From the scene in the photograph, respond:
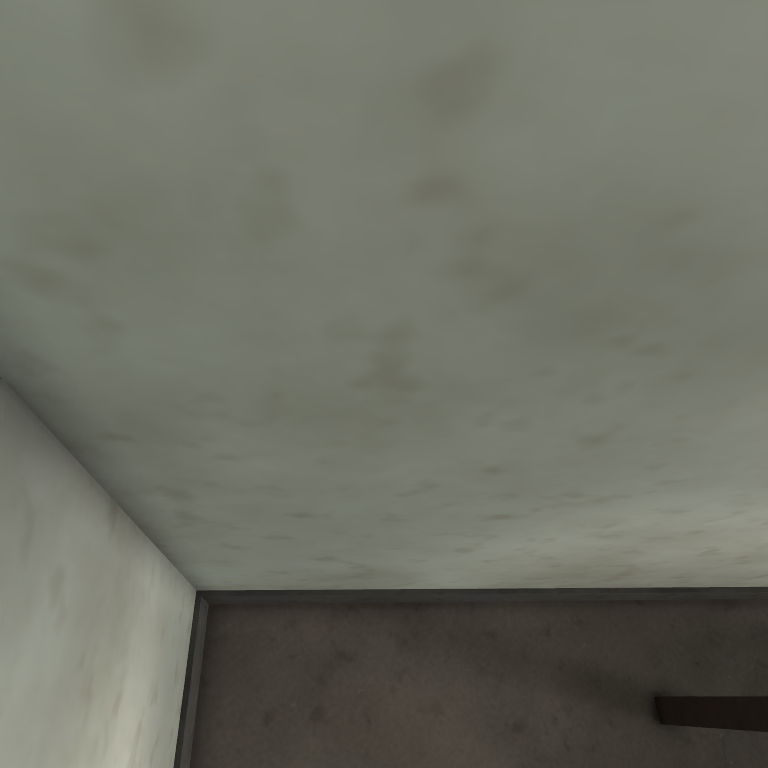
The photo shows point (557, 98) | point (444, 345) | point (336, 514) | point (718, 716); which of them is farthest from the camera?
point (718, 716)

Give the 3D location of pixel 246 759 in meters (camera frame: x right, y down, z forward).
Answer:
(-0.241, 0.657, 0.975)

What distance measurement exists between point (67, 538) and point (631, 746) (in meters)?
1.115

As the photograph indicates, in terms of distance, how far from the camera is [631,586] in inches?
43.47

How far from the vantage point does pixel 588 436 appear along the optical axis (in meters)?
0.442

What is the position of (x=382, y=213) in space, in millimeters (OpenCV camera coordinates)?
(-1, -71, 231)

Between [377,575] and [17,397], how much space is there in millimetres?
687

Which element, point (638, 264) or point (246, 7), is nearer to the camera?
point (246, 7)

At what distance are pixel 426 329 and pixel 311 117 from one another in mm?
138

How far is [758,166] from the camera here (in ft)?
0.708

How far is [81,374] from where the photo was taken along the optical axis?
13.27 inches

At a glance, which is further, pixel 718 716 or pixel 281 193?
pixel 718 716

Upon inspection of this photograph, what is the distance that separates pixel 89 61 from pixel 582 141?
167 millimetres

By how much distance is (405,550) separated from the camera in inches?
30.43

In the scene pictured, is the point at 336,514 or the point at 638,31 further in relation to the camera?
the point at 336,514

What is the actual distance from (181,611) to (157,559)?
0.694ft

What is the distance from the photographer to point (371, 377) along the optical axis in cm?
35.0

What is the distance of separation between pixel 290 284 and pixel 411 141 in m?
0.096

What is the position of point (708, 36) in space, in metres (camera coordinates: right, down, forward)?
(0.100, -0.107, 0.172)

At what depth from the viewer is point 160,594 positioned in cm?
74.7

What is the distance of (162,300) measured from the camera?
0.910 feet

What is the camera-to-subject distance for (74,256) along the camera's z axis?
248mm

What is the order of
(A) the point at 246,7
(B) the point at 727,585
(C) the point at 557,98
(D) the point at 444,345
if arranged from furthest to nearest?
1. (B) the point at 727,585
2. (D) the point at 444,345
3. (C) the point at 557,98
4. (A) the point at 246,7
